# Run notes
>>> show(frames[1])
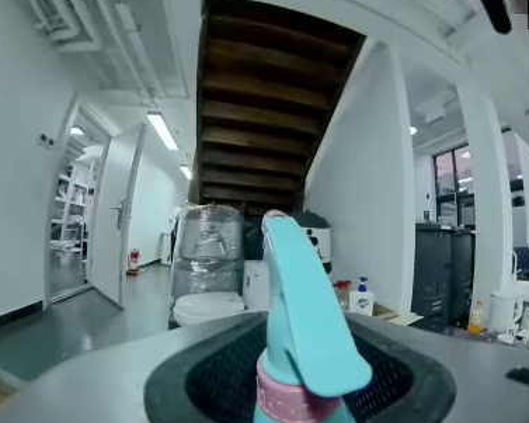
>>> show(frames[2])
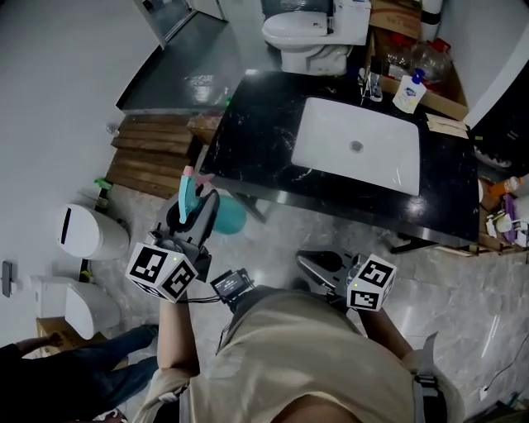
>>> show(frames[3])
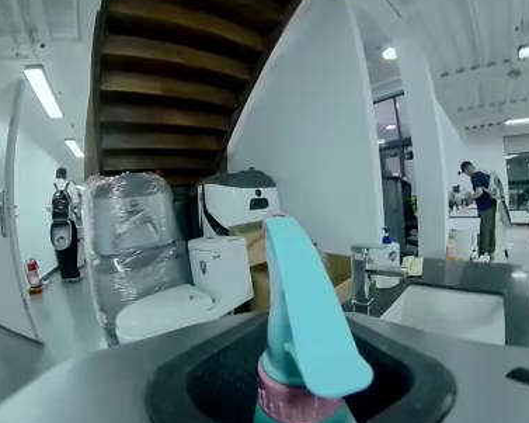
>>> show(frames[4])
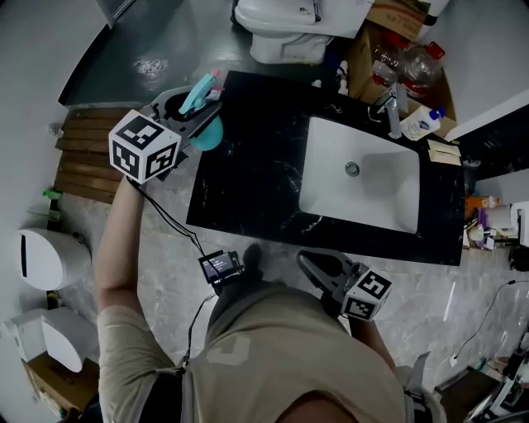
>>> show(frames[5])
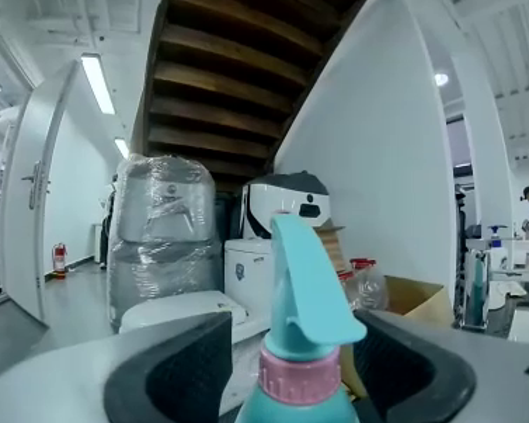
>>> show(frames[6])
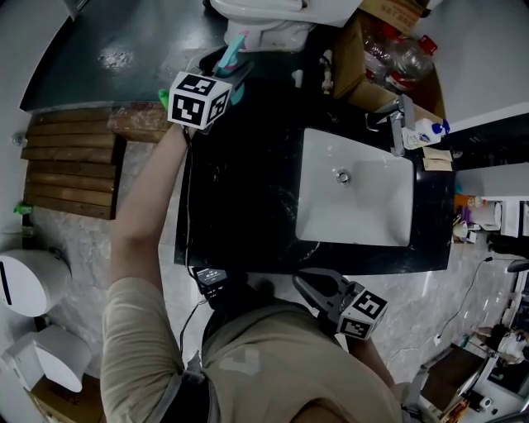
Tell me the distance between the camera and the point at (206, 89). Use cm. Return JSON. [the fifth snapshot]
{"result_cm": 148}

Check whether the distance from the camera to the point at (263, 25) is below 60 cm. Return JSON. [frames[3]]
{"result": false}

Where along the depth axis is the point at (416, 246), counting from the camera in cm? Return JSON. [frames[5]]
{"result_cm": 90}

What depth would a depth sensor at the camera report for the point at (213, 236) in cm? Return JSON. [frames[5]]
{"result_cm": 112}

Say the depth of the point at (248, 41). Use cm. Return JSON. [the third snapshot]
{"result_cm": 138}

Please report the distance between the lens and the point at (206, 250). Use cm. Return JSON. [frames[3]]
{"result_cm": 105}

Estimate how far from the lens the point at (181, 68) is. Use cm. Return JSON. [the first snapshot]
{"result_cm": 179}

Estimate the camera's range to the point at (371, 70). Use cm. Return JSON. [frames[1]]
{"result_cm": 141}

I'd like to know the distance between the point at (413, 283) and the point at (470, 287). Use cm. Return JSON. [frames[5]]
{"result_cm": 75}

